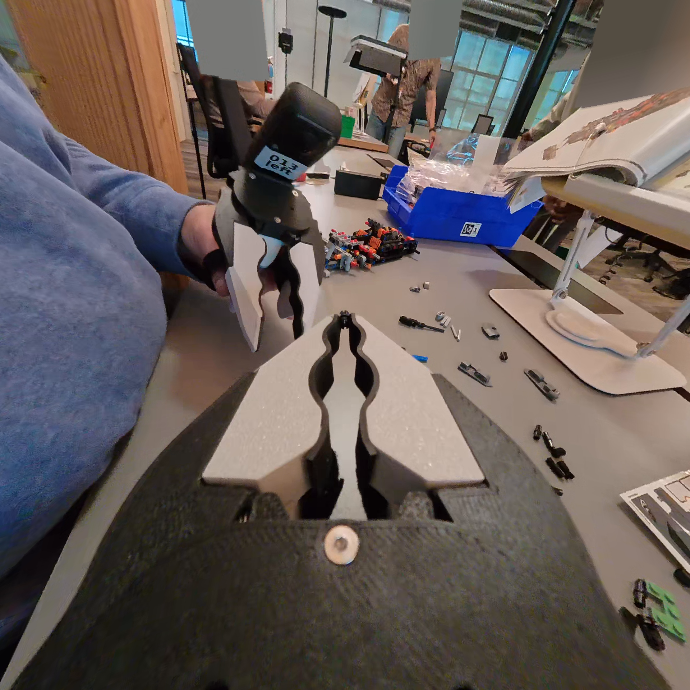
1. Which sits in front relative to the camera, the point at x=143, y=211 or the point at x=561, y=235? Reply in plain English.
I'd say the point at x=143, y=211.
2. Which sits in front relative to the camera, the point at x=1, y=291 or the point at x=668, y=444? Reply in plain English.
I'd say the point at x=1, y=291.
3. Which sits in front relative to the camera, the point at x=205, y=465 or the point at x=388, y=219? Reply in plain English.
I'd say the point at x=205, y=465.
4. How much distance separates the camera from the point at x=188, y=211? Reply in plain English.
Roughly 28.6 centimetres.
5. Could you tell me how far apart the point at x=1, y=291 and the point at x=143, y=211 really are? Reply in plain English.
About 18.2 centimetres apart.
